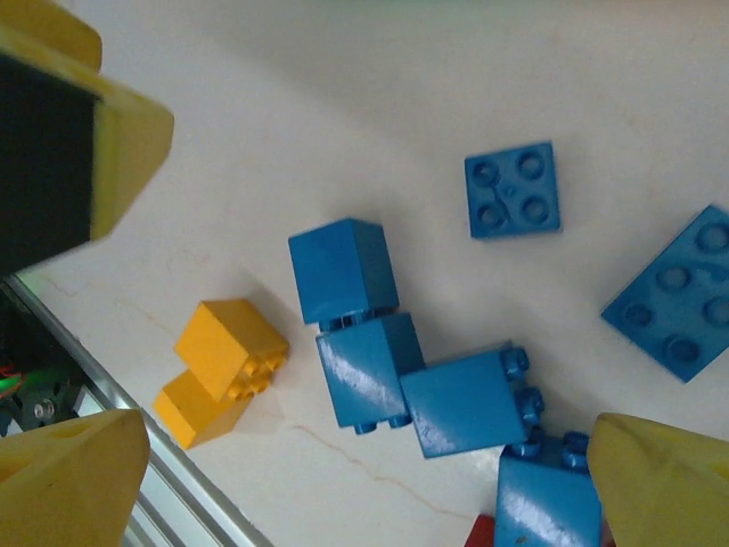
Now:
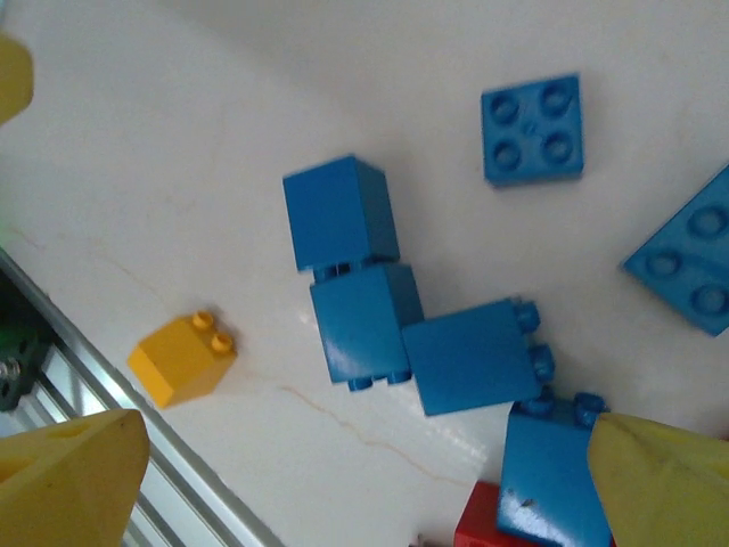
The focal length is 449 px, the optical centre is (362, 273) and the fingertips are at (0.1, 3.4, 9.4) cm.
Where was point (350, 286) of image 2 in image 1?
[352, 337]
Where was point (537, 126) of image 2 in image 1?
[516, 189]
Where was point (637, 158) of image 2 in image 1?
[611, 214]
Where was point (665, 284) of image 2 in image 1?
[640, 333]
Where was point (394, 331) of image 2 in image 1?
[393, 379]
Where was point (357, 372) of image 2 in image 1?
[361, 416]
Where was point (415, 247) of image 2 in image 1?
[413, 296]
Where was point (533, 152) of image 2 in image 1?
[513, 212]
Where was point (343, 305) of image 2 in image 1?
[346, 355]
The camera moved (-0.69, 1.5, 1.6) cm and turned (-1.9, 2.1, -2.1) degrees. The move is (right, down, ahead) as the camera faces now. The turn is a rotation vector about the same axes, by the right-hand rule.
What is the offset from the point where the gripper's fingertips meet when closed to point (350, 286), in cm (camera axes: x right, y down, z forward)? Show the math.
Same point in image 1: (352, 337)
Lens distortion: small
Without the rotation = (352, 337) rotated by (1.9, -2.1, 2.1) degrees = (334, 321)
Disparity in y = 321 - 286 = 35 px
Pixels from centre = 321 - 273 = 48 px
Depth = (focal length * move down - pixels from centre * move ahead) / disparity = (449 * 1.5 - 48 * 1.6) / 35 = (673.5 - 76.8) / 35 = 596.7 / 35 = 17.0 cm
Right of the camera = (x - centre x) * depth / focal length = (350 - 362) * 17.0 / 449 = -0.5 cm
Down from the camera = (y - centre y) * depth / focal length = (286 - 273) * 17.0 / 449 = 0.5 cm
Offset = (right, down, depth) - fingertips = (-0.5, 0.5, 17.0) - (0.1, 3.4, 9.4) = (-0.6, -2.9, 7.6) cm
If I closed now, would that point be between the fingertips? no
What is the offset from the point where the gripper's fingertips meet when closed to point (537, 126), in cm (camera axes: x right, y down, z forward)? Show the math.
Same point in image 1: (516, 189)
Lens distortion: small
Without the rotation = (516, 189) rotated by (1.9, -2.1, 2.1) degrees = (502, 180)
Disparity in y = 180 - 126 = 54 px
Pixels from centre = 180 - 273 = -93 px
Depth = (focal length * move down - pixels from centre * move ahead) / disparity = (449 * 1.5 - (-93) * 1.6) / 54 = (673.5 - (-148.8)) / 54 = 822.3 / 54 = 15.2 cm
Right of the camera = (x - centre x) * depth / focal length = (537 - 362) * 15.2 / 449 = 5.9 cm
Down from the camera = (y - centre y) * depth / focal length = (126 - 273) * 15.2 / 449 = -5.0 cm
Offset = (right, down, depth) - fingertips = (5.9, -5.0, 15.2) - (0.1, 3.4, 9.4) = (5.8, -8.4, 5.8) cm
If I closed now, would that point be between the fingertips? no
